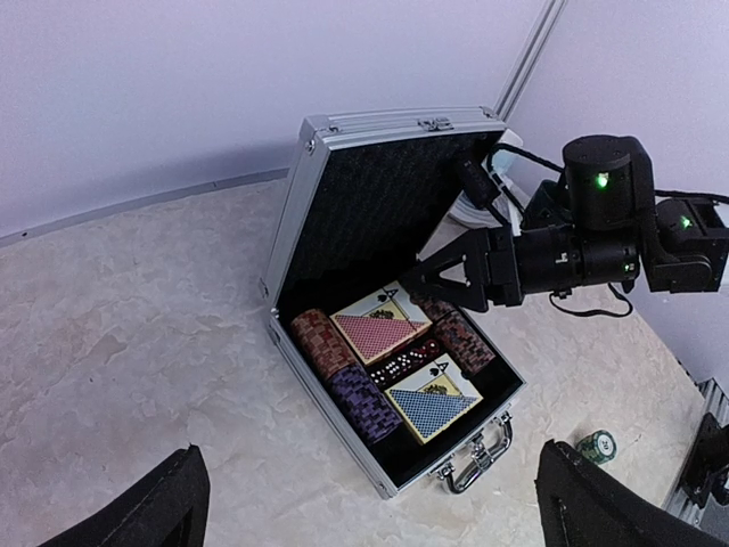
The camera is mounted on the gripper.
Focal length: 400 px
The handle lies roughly 320 millimetres from the fingertips.
